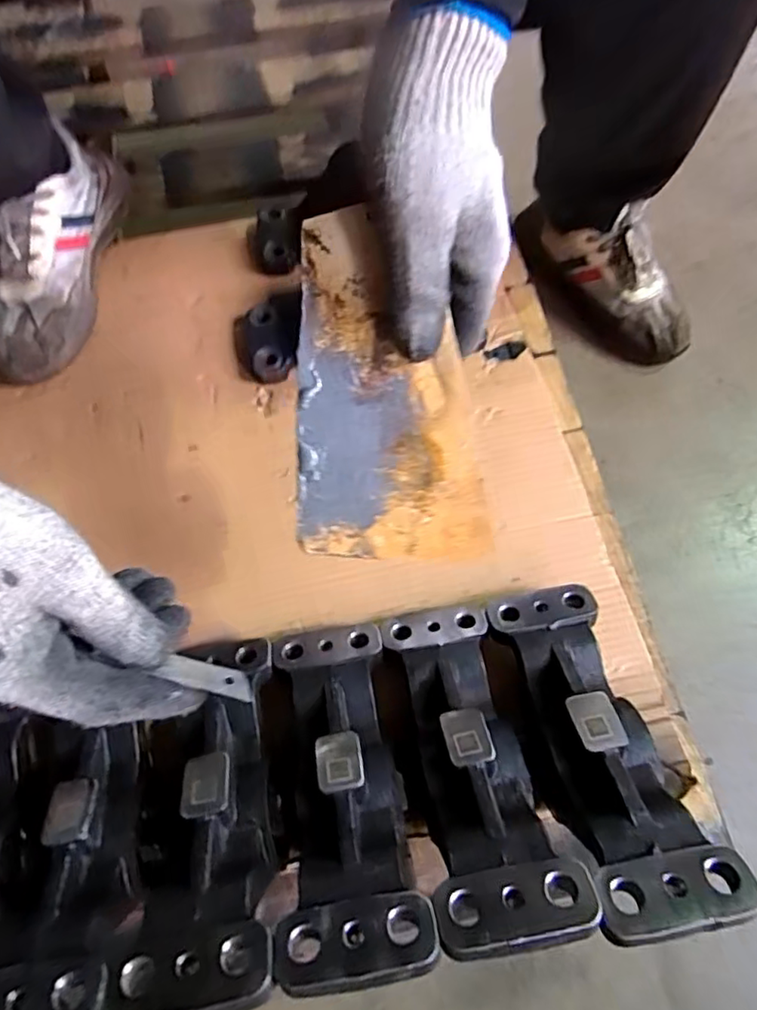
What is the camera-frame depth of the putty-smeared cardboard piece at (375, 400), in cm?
31.6
